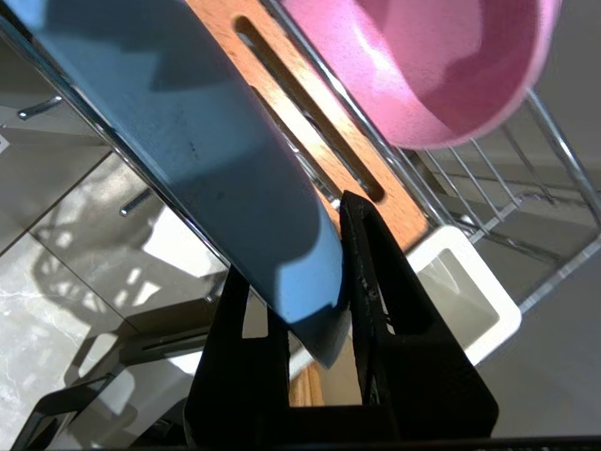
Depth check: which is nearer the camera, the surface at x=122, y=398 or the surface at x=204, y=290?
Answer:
Between the surface at x=122, y=398 and the surface at x=204, y=290, the one closer to the camera is the surface at x=122, y=398.
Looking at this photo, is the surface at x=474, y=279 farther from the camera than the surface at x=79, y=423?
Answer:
No.
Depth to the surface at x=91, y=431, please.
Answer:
In camera coordinates, the surface at x=91, y=431 has a depth of 0.55 meters.
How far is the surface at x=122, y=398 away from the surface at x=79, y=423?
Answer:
The distance of the surface at x=122, y=398 from the surface at x=79, y=423 is about 0.07 meters.
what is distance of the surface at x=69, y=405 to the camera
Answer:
The surface at x=69, y=405 lies at roughly 0.55 meters from the camera.
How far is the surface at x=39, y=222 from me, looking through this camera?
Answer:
Relative to the camera, the surface at x=39, y=222 sits at a depth of 0.71 meters.
